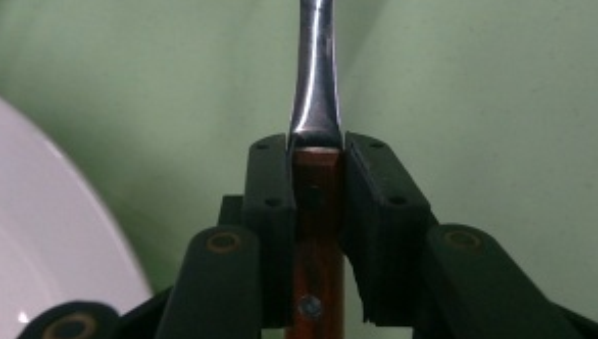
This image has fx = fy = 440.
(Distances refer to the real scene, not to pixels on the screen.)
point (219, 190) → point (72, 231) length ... 48 millimeters.
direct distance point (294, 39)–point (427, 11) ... 46 millimeters.
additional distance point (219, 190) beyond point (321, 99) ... 60 millimeters.
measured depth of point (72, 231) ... 134 millimeters.
